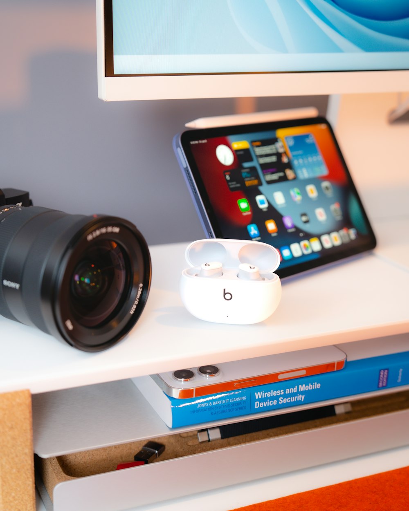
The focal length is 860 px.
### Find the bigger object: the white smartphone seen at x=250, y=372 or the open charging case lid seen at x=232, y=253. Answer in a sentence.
Measured along its longest side, the larger of the white smartphone seen at x=250, y=372 and the open charging case lid seen at x=232, y=253 is the white smartphone.

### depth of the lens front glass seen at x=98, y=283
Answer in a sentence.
The lens front glass seen at x=98, y=283 sits 637 mm from the camera.

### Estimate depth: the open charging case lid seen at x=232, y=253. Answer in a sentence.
Looking through the camera, the open charging case lid seen at x=232, y=253 is about 685 mm away.

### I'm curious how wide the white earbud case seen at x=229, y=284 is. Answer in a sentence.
Side to side, the width of the white earbud case seen at x=229, y=284 is about 76 mm.

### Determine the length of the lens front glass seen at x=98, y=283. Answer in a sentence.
The true length of the lens front glass seen at x=98, y=283, not its pixel size, is 66 mm.

